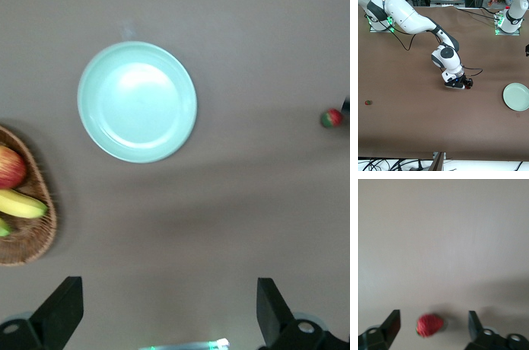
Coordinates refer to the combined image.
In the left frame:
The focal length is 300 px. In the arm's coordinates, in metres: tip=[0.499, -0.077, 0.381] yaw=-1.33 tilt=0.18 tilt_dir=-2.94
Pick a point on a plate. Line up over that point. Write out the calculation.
Plate: pixel (138, 100)
Where the gripper would land: (185, 149)
Gap right in the picture ~ -0.079 m
Gap up in the picture ~ 0.088 m
Picture right, in the arm's axes = (cos(yaw), sin(yaw)) = (cos(-1.33), sin(-1.33)) = (0.238, -0.971)
Picture up, in the arm's axes = (-sin(yaw), cos(yaw)) = (0.971, 0.238)
Move = gap right * picture right + gap up * picture up = -0.079 * (0.238, -0.971) + 0.088 * (0.971, 0.238) = (0.067, 0.098) m
New position = tip + move = (0.499, -0.077) + (0.067, 0.098) = (0.566, 0.021) m
Distance to move = sqrt(0.067**2 + 0.098**2) = 0.119 m
Lined up to begin with (within 0.02 m)? 0.119 >= 0.02, so no
